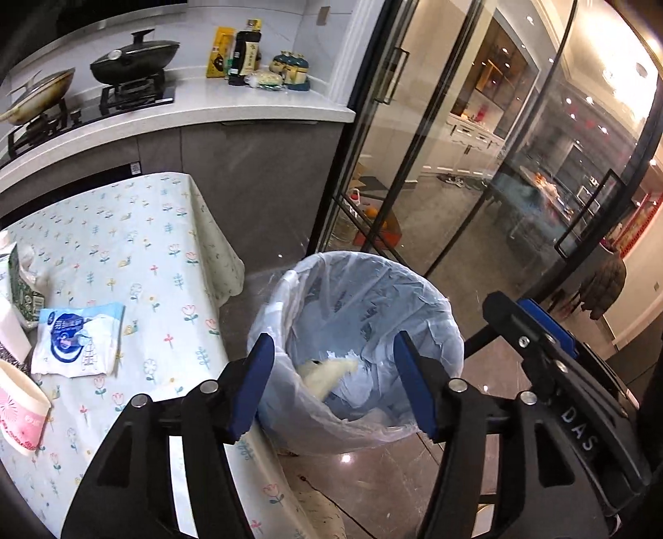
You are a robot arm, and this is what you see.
Say whether the floral tablecloth at (137, 249) sits closer to the lens than the bin at (376, 427) does. Yes or no?

no

Tell me how far into the scene the counter at (232, 104) sits, measured from the camera. I need it in meters. Use a full sentence.

Along the camera's viewing axis, the counter at (232, 104) is 0.530 metres out.

Along the viewing direction, how far away is point (274, 201) in meters? Use a full sentence.

The image puts point (274, 201) at a depth of 0.861 metres.

Tell me if point (551, 270) is beyond 0.2 metres from the camera. Yes or no?

yes

How far from the camera would you say point (228, 90) is in meters? Use a full sentence.

Point (228, 90) has a depth from the camera of 0.634 metres.

What's the camera depth reading for point (317, 71) in meters? Use a full sentence.

The z-distance from the camera to point (317, 71) is 0.758 metres.

I'm wondering how far the floral tablecloth at (137, 249) is from point (551, 270). I need it in meters. Use a full sentence.

The floral tablecloth at (137, 249) lies at a distance from point (551, 270) of about 0.724 metres.

Find the depth of point (531, 202). I need it in meters. Use a full sentence.

In camera coordinates, point (531, 202) has a depth of 0.407 metres.

